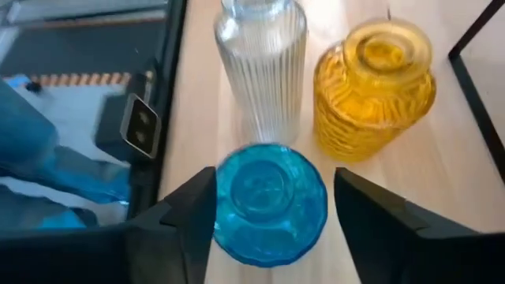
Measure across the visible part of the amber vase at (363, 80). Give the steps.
True size ~ 6.6 cm
Endpoints: (334, 44), (403, 130)
Apparent size = sqrt((403 - 334)**2 + (130 - 44)**2) = 110 px
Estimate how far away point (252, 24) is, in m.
0.123
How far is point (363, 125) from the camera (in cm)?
14.6
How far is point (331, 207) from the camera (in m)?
0.202
